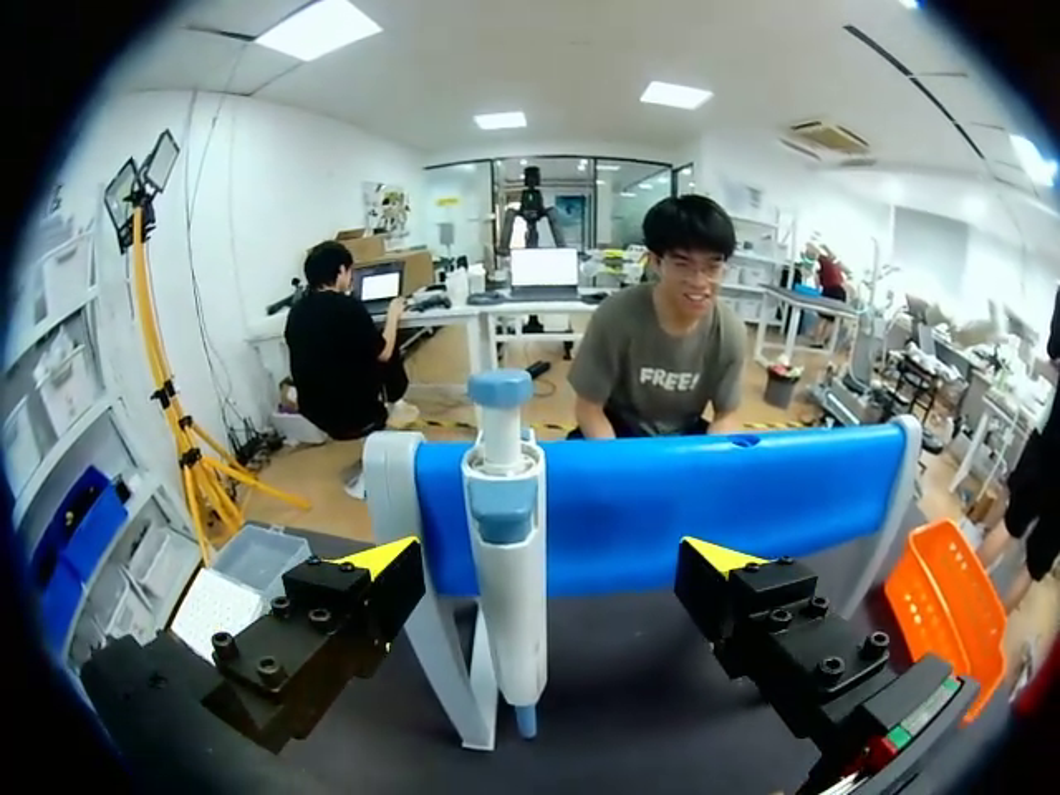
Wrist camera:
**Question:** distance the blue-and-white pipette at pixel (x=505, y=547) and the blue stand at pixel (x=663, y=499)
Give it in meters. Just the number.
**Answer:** 0.064

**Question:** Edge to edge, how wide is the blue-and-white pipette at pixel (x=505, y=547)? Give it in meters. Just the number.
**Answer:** 0.022

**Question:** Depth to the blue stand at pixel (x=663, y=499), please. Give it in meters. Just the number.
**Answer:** 0.126

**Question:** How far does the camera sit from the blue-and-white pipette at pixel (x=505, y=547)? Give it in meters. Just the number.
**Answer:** 0.095

